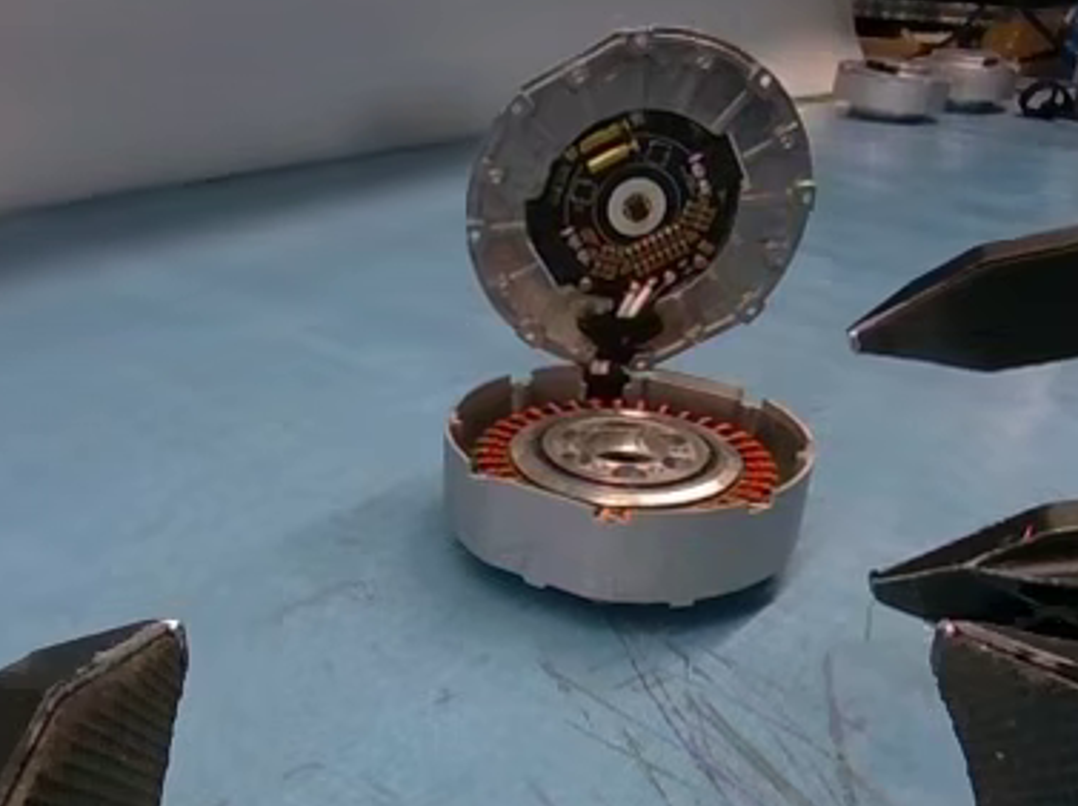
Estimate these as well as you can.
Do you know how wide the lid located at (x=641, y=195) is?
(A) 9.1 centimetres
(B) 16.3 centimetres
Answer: (A)
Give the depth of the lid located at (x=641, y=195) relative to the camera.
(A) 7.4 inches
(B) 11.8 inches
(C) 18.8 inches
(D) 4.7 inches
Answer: (B)
